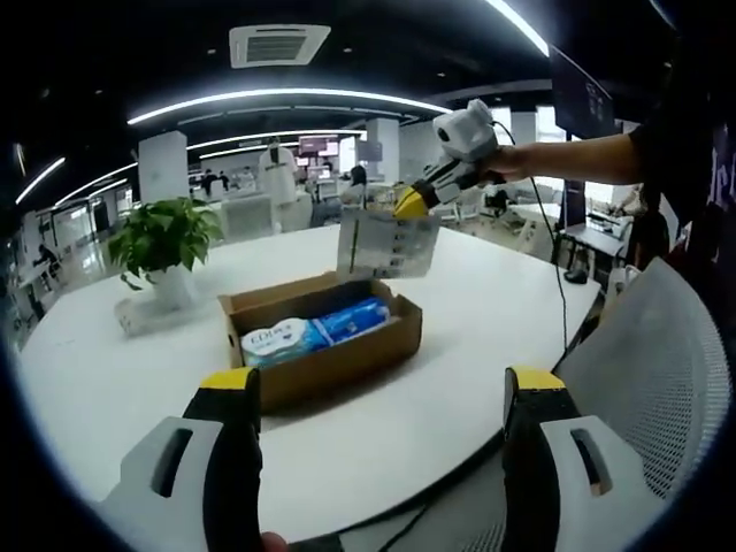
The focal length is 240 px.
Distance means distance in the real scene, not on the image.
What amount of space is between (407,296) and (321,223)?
2.910 metres

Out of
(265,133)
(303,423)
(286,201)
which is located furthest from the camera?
(265,133)

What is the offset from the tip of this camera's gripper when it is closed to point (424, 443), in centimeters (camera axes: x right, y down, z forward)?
(6.0, 16.9, 11.7)

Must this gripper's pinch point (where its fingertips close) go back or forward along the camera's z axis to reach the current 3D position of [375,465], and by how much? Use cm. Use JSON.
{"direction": "forward", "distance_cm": 9.1}

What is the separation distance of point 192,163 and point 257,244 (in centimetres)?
641.3

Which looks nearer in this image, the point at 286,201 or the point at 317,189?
the point at 286,201

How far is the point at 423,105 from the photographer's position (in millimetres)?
4693

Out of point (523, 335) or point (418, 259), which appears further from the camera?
point (523, 335)

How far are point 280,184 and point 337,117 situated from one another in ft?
15.546

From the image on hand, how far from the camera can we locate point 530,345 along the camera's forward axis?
0.387 meters

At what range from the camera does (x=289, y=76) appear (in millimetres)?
3013

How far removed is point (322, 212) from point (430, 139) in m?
4.498

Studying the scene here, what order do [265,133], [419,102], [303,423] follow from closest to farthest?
[303,423]
[419,102]
[265,133]

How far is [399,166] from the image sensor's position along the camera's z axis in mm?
7033

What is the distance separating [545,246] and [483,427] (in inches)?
118.86

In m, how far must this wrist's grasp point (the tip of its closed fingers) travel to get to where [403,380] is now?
0.257

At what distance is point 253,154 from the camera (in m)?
5.638

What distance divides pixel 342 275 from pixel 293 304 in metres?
0.118

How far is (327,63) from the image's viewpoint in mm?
2894

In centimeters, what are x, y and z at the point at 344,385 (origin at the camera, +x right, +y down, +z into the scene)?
(-5.2, 17.9, 33.5)

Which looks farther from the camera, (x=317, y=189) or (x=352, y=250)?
(x=317, y=189)

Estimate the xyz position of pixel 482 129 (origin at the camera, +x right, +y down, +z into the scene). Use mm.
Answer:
(133, -176, 256)

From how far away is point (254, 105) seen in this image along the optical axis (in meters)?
3.917

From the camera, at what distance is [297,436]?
0.811 feet

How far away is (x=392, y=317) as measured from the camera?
43.0cm

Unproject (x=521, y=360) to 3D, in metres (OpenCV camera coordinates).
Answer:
(0.254, 0.166, 0.357)

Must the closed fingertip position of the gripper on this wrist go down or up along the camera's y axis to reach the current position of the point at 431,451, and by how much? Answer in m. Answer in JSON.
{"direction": "down", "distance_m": 0.174}
